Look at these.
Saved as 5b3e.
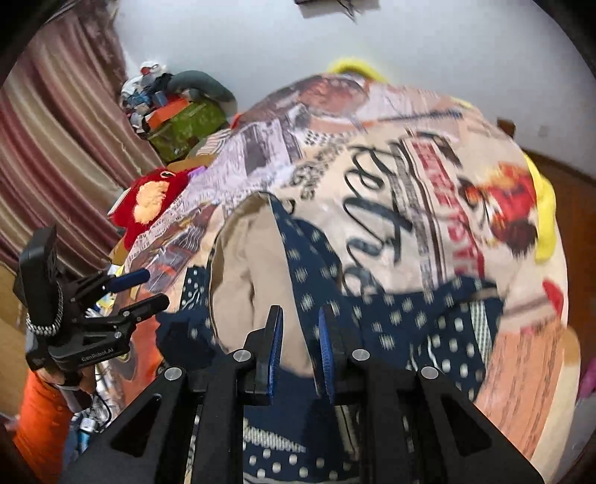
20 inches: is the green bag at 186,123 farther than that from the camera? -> yes
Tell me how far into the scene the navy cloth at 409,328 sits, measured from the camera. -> 7.0 inches
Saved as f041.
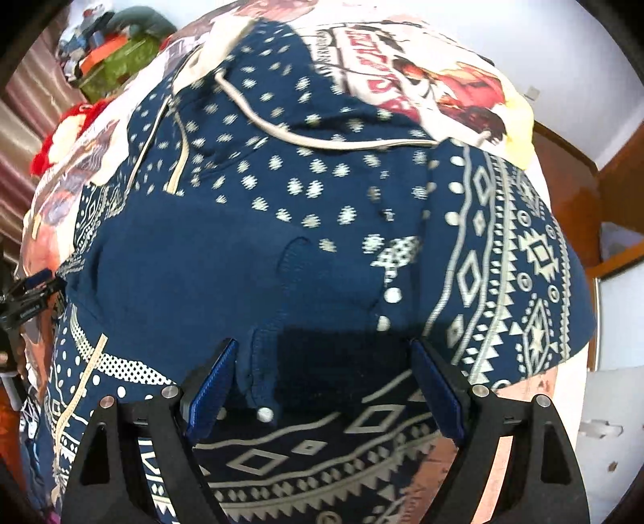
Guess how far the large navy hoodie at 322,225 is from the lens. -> 5.8 inches
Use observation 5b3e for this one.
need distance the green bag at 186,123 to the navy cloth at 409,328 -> 64.0 inches
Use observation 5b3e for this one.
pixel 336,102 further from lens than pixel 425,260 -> yes
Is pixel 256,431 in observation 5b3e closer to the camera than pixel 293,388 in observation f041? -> no
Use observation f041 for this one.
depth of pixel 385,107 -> 6.4 inches
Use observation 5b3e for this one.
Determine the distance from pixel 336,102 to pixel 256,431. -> 25.8 inches
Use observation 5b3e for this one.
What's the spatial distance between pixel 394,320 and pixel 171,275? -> 15.3 inches
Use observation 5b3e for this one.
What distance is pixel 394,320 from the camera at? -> 7.5 inches
